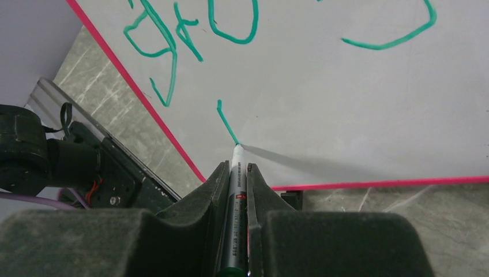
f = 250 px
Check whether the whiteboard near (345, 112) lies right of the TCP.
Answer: yes
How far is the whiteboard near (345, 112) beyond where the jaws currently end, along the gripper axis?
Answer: about 3.0 cm
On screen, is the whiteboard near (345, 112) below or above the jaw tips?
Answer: above
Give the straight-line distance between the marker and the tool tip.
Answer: about 7.3 cm
